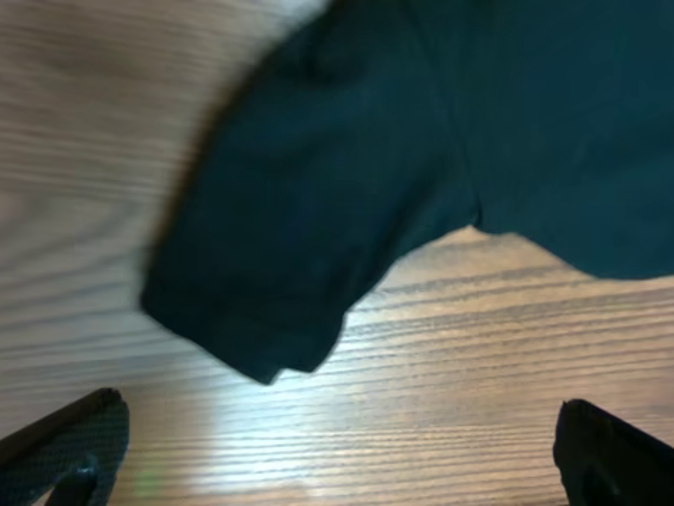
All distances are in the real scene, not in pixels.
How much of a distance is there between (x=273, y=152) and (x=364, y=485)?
19.5 centimetres

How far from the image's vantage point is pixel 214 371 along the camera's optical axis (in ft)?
0.648

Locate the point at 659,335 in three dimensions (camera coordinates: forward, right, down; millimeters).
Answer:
(236, 171, 44)

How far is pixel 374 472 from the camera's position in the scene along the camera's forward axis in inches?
9.82

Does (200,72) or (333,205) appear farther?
(333,205)

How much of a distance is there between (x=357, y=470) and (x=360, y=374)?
0.227 ft

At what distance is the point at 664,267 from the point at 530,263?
66mm

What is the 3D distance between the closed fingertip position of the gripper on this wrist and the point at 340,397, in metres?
0.127

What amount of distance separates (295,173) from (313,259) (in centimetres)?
3.5

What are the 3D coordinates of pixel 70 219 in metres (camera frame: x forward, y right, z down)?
(0.156, -0.091, -0.011)

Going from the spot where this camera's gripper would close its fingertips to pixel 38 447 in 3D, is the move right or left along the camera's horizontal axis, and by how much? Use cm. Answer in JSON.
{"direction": "left", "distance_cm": 4.6}

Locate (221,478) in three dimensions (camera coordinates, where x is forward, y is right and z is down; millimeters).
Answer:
(231, -59, 114)

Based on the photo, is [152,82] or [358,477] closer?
[152,82]

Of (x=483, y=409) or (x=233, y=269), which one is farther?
(x=483, y=409)

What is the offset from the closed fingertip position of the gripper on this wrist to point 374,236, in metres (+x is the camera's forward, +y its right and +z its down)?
(0.077, 0.013, -0.040)

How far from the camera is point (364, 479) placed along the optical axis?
9.90 inches

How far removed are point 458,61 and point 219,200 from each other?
0.300 feet

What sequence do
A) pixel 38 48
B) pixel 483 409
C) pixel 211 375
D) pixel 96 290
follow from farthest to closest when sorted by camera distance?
1. pixel 483 409
2. pixel 211 375
3. pixel 96 290
4. pixel 38 48

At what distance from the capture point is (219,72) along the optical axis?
14.2 cm

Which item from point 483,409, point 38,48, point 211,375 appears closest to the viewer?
point 38,48

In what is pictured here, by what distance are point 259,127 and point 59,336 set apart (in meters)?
0.113

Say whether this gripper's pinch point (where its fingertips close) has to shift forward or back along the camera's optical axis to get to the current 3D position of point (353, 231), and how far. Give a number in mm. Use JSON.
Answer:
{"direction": "forward", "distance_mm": 75}

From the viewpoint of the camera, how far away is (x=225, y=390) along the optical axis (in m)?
0.203

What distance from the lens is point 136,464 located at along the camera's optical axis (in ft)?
0.710

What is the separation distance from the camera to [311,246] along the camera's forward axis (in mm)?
173

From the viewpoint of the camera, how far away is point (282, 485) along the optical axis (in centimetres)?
24.1

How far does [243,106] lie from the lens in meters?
0.145
